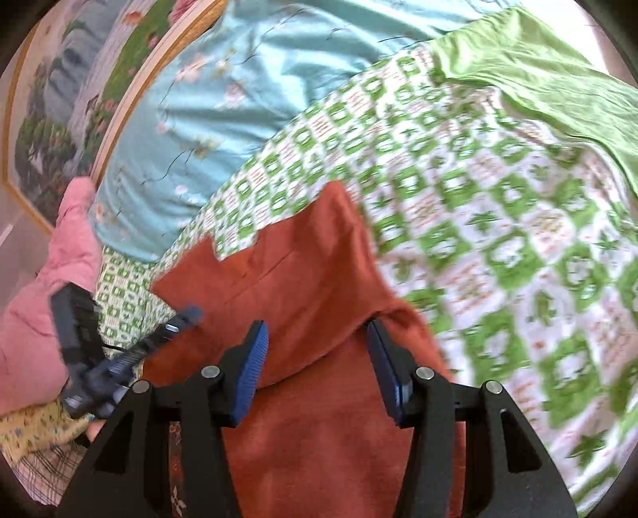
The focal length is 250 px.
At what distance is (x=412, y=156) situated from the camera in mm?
260

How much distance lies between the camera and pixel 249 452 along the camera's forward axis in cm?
17.8

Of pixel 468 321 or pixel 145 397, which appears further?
pixel 468 321

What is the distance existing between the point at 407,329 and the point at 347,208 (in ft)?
0.544

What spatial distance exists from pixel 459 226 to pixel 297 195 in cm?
27.1

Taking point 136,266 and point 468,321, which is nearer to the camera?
point 468,321

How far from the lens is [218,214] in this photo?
0.508m

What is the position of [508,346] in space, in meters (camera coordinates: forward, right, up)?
(0.107, 0.115, -0.050)

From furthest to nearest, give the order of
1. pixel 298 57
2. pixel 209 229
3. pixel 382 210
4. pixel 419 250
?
pixel 209 229 > pixel 298 57 > pixel 382 210 > pixel 419 250

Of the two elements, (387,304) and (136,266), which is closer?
(387,304)

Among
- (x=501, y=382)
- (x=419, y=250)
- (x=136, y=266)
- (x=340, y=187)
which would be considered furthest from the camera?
(x=136, y=266)

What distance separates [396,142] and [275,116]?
25.7 centimetres

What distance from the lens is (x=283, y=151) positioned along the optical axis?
1.408 ft

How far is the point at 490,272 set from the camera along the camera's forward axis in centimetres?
14.0

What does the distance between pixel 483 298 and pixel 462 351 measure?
0.125 ft

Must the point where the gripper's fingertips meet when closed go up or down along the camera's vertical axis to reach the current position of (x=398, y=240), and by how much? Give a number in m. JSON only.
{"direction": "up", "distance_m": 0.057}

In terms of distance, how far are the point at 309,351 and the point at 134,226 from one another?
0.694 meters

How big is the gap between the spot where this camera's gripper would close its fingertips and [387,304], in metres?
0.058

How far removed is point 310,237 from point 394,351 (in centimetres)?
22.8

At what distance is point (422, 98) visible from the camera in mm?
298

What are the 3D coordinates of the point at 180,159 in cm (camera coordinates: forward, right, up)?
(46.2, -31.2, 23.6)

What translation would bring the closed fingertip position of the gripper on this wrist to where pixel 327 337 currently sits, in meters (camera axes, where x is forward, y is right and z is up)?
(0.065, 0.008, -0.024)

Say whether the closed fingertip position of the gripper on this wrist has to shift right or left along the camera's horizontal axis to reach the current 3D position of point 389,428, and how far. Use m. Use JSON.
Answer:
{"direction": "right", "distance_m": 0.042}

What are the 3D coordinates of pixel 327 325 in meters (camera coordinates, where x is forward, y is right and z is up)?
(0.203, 0.009, -0.053)

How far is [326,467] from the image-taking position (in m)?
0.125

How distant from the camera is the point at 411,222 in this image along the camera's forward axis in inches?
8.54

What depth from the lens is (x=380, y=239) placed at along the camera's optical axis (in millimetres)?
235
